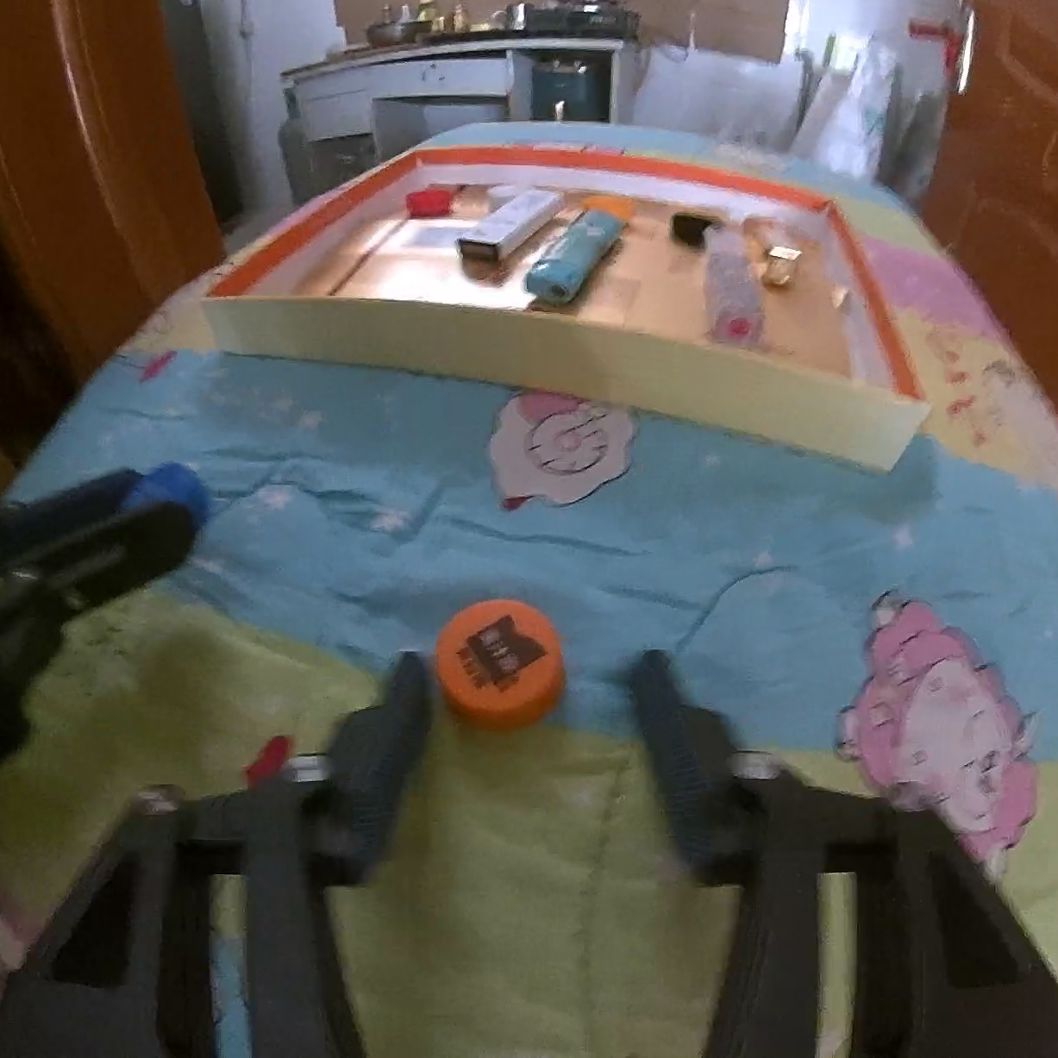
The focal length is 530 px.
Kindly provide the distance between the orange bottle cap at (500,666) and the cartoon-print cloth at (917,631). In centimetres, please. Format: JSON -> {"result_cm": 12.2}
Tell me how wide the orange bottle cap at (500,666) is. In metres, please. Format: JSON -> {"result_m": 0.028}
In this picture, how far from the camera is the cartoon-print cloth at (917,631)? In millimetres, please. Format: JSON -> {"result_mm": 127}
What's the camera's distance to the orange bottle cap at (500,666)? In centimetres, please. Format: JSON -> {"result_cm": 11.7}
